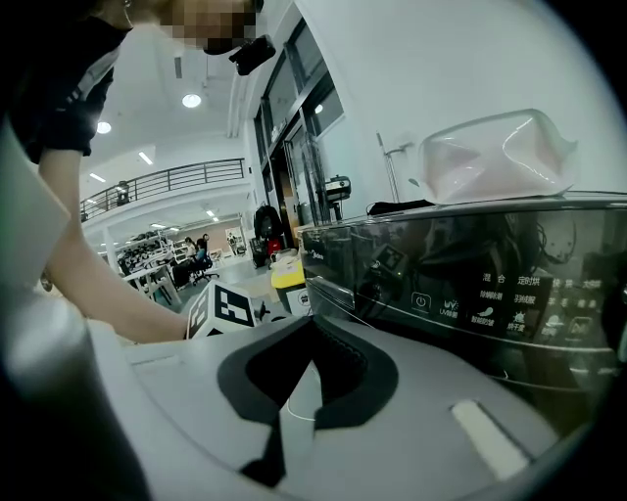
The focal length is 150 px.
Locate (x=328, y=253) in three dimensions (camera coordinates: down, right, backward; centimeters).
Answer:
(1.5, 2.4, -24.2)

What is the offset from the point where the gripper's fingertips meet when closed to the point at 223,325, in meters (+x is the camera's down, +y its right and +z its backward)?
(0.026, -0.081, -0.016)

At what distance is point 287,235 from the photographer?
11.388 ft

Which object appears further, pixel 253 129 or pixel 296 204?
pixel 253 129

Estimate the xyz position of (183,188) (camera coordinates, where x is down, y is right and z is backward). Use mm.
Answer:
(-1802, -4138, -3642)

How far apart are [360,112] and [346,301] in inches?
47.62

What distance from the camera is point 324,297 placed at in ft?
0.949

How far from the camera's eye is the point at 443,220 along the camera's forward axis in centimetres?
8.9

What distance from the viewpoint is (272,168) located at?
315.3cm

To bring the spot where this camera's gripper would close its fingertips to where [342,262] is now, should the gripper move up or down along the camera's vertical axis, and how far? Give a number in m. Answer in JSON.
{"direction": "up", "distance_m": 0.027}

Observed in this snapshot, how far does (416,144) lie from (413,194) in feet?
0.919

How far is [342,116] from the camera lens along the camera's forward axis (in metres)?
1.289

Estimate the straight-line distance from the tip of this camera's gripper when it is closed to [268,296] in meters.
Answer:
1.954

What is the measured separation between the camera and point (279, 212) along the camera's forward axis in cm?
334.1

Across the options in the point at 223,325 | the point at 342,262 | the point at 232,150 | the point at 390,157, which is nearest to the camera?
the point at 223,325

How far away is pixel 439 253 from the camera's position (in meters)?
0.094

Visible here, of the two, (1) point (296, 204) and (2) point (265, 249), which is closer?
(1) point (296, 204)

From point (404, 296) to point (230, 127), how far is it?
6.213m

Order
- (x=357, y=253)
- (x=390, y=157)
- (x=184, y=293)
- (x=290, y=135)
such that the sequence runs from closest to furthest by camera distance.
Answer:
(x=357, y=253)
(x=390, y=157)
(x=290, y=135)
(x=184, y=293)

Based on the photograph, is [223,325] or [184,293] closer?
[223,325]

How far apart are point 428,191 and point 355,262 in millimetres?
126

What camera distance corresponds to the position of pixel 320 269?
0.278 m

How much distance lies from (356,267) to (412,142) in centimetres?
88.4

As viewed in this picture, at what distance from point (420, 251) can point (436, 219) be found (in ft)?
0.097

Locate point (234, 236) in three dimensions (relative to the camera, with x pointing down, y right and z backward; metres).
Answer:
(-0.356, -3.278, -5.706)

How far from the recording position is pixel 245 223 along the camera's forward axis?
4.911 metres

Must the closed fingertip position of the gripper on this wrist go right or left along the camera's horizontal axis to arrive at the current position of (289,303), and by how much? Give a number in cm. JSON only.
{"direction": "left", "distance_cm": 14.9}
